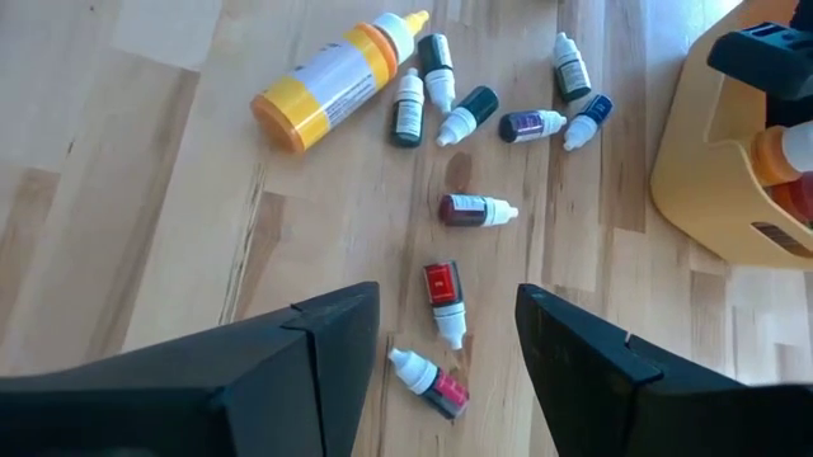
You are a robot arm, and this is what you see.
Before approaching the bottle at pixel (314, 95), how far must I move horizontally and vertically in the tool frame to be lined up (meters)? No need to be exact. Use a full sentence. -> The alignment correction needed for the bottle at pixel (314, 95) in the gripper frame is 0.06 m to the left and 0.05 m up.
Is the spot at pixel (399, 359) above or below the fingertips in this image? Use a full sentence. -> In the image, the spot at pixel (399, 359) is below the fingertips.
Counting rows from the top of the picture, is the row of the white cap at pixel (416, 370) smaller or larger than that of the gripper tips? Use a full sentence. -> The row number is larger for the white cap at pixel (416, 370).
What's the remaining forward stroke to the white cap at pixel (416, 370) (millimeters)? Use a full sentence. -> Along the gripper's pointing direction, the white cap at pixel (416, 370) lies ahead of the fingertips by 80 mm.
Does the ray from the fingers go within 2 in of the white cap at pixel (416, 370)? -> No
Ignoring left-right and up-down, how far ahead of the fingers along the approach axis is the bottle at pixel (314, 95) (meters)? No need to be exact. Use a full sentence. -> The fingertips would draw level with the bottle at pixel (314, 95) after a forward move of 0.12 m.
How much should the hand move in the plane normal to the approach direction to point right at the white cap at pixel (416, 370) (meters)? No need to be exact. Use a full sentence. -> In the end effector's frame, pointing the fingers straight at the white cap at pixel (416, 370) calls for a shift of 0.01 m to the left and 0.09 m down.
